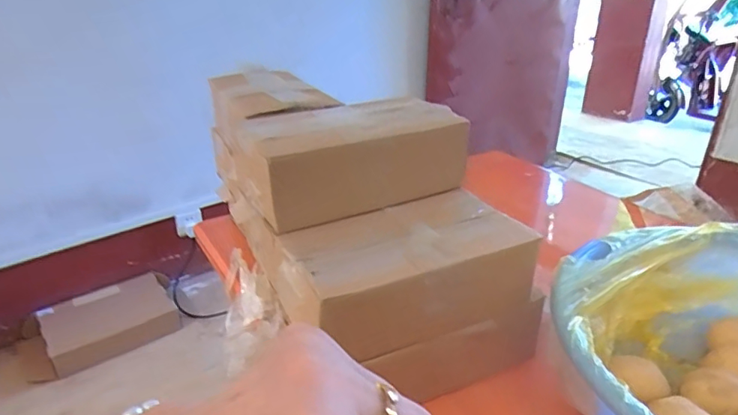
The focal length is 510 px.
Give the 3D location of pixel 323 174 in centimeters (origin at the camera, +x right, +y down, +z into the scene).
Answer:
(-3.9, -2.8, 43.2)

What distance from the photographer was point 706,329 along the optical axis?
19.74 inches

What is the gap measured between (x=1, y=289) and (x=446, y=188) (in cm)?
142.1

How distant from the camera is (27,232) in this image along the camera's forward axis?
144.6 cm

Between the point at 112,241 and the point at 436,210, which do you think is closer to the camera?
the point at 436,210

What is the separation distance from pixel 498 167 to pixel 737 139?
1.589 m

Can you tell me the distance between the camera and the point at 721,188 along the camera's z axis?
208.7cm

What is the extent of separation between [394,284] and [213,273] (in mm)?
1563

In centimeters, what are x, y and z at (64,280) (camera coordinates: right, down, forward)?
(-90.0, 21.6, 149.4)

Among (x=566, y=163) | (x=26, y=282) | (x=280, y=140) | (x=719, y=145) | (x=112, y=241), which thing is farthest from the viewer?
(x=566, y=163)

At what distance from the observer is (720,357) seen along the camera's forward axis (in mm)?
448

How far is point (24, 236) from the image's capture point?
143.7cm

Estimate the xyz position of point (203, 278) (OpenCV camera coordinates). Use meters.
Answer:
(-0.597, 0.256, 1.822)

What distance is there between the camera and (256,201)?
1.493ft

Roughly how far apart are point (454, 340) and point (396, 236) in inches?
4.01

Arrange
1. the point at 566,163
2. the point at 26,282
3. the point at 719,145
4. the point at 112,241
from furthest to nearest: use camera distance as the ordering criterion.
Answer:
the point at 566,163
the point at 719,145
the point at 112,241
the point at 26,282

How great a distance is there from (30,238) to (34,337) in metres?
0.294

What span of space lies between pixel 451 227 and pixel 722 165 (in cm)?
211.3

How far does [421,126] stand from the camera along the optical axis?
0.479 m

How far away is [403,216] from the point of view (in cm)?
47.1

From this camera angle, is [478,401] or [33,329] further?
[33,329]

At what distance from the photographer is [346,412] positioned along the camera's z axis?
154mm

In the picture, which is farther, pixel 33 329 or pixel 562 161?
pixel 562 161
